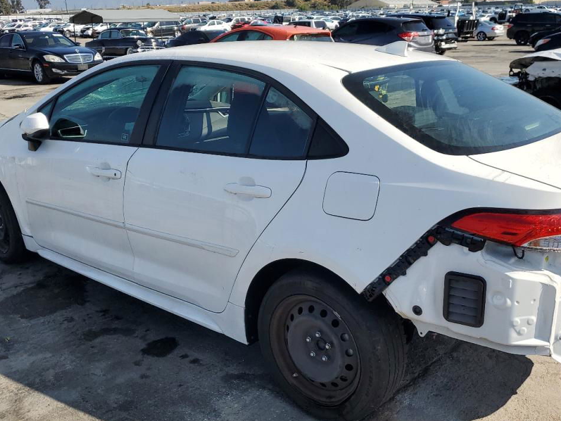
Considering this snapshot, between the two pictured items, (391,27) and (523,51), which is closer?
(391,27)

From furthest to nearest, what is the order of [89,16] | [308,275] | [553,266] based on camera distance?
[89,16] > [308,275] > [553,266]

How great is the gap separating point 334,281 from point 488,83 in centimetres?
156

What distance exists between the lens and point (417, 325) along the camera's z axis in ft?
8.14

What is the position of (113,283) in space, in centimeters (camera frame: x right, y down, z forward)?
(-102, 45, 379)

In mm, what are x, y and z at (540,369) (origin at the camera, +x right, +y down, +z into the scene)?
(1423, 867, 3296)

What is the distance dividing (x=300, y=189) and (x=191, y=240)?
76cm

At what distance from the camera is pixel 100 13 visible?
50355 millimetres

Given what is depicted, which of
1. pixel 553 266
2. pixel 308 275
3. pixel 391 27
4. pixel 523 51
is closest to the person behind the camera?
pixel 553 266

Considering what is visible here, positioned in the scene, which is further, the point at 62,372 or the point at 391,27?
the point at 391,27

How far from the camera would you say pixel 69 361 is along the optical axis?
3.55 metres

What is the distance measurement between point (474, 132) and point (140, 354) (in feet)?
7.39

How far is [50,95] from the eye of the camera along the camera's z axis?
4.31 m

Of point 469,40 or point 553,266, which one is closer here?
point 553,266

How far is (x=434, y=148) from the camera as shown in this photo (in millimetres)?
2485

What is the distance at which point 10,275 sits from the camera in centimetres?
484

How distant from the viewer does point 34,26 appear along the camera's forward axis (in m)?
67.2

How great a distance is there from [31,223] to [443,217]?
3.18 metres

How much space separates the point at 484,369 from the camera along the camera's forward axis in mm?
3322

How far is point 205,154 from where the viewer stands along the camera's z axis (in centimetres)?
314

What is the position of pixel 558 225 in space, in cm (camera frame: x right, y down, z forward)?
(100, 6, 216)

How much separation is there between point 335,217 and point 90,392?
1.68 m

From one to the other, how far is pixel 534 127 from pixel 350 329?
1338 millimetres
